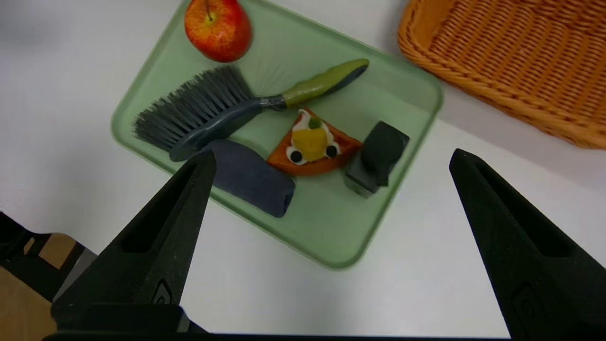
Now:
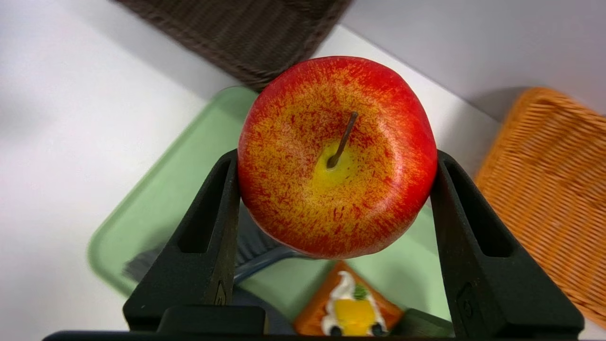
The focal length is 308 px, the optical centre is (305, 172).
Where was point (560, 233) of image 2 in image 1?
[529, 59]
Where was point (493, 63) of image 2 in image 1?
out of view
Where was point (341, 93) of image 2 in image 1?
out of view
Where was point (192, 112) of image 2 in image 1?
[176, 11]
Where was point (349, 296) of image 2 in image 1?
[305, 127]
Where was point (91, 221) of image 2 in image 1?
[112, 109]
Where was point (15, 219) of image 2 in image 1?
[62, 114]
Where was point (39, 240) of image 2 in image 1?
[79, 127]
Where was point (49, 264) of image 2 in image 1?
[88, 143]
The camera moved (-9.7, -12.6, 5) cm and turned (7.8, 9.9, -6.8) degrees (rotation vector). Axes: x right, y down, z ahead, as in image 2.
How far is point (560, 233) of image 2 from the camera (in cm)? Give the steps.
In image 1: (529, 59)
Lens distortion: small
Corrected for the turn = (529, 59) rotated by (-7.8, -9.9, 6.8) degrees = (458, 134)
Disparity in x = 458 − 560 = -102 px
Pixels from centre = 458 − 305 = 153 px
Depth = (focal length × move right − pixels from centre × move ahead) / disparity = (308 × (-9.7) − 153 × 5) / (-102) = (-2987.6 − 765) / (-102) = -3752.6 / (-102) = 36.8 cm
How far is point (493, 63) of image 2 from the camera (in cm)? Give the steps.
In image 1: out of view, so can't triangulate
Depth by eye ≈ 34.9 cm
